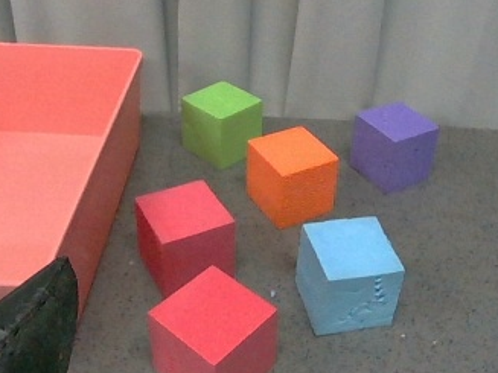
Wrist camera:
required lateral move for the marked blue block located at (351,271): Right
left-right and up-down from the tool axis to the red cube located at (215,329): Left by 4.4 cm, then down by 20.7 cm
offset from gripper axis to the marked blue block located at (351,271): Right by 4.7 cm, then down by 20.8 cm
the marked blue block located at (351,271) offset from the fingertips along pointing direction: 25.5 cm
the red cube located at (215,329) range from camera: 37.6 cm
